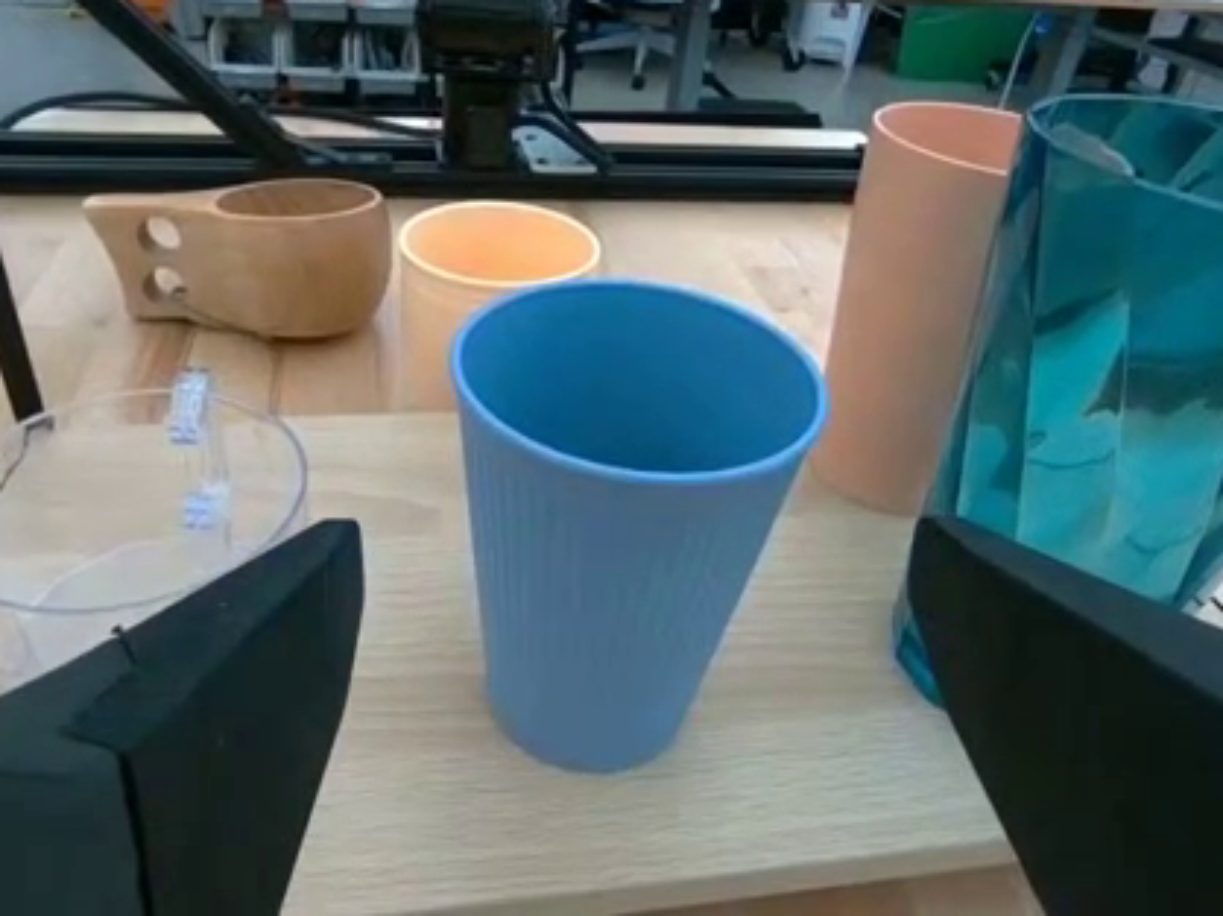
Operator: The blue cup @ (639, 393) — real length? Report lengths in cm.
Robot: 11.4 centimeters
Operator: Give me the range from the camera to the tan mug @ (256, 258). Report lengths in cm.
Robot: 46.0 centimeters
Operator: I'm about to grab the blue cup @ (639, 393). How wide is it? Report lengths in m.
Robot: 0.067 meters
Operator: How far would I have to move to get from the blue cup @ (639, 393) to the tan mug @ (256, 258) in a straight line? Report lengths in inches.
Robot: 10.8 inches
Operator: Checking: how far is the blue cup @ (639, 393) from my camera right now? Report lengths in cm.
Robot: 25.0 centimeters
